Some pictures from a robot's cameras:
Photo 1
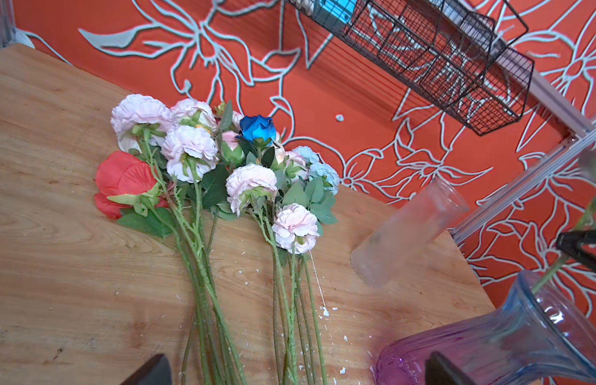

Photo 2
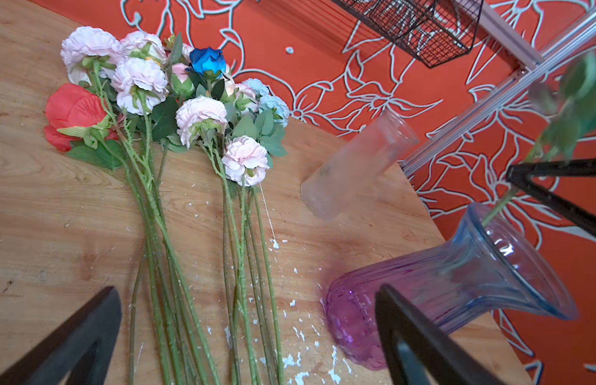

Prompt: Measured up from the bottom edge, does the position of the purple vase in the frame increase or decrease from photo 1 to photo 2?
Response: increase

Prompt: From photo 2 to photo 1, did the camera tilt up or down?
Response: up

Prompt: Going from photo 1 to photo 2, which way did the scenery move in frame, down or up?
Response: up

